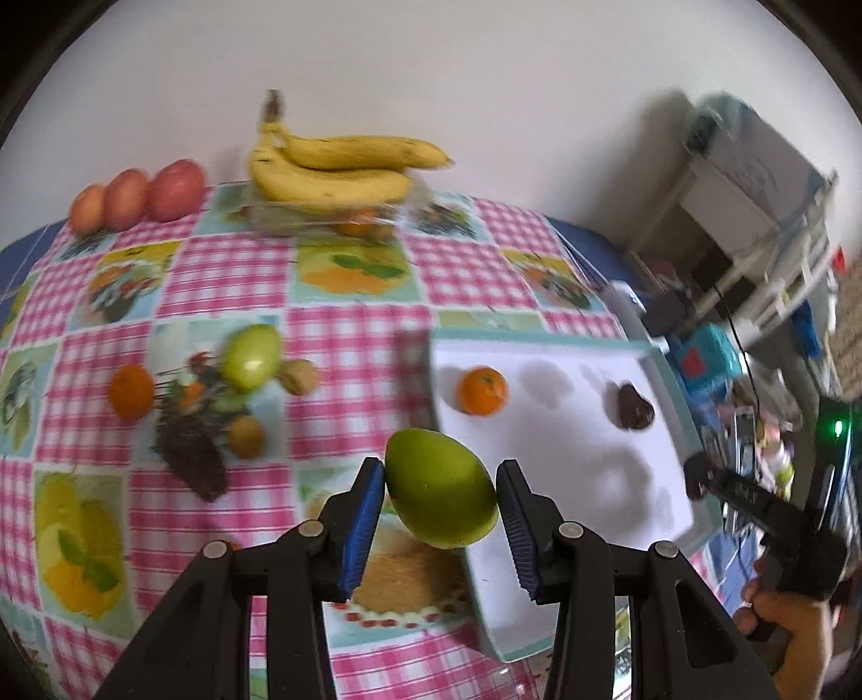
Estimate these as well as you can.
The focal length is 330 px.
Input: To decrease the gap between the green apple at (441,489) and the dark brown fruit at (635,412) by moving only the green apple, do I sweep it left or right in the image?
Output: right
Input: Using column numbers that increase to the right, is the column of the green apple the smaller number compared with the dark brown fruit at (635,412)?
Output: yes
